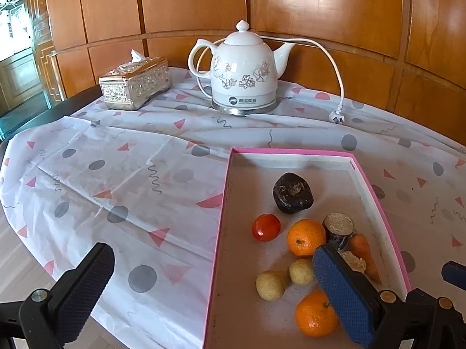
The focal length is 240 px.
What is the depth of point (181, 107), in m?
0.539
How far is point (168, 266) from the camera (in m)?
0.229
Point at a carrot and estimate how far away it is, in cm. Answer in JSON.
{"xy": [358, 244], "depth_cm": 20.6}
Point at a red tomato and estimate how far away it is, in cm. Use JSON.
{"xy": [265, 227], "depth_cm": 23.4}
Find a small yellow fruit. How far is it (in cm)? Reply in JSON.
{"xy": [300, 270], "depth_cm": 19.1}
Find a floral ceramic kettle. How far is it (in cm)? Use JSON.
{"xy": [244, 73], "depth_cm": 43.8}
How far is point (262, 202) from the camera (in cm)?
29.0
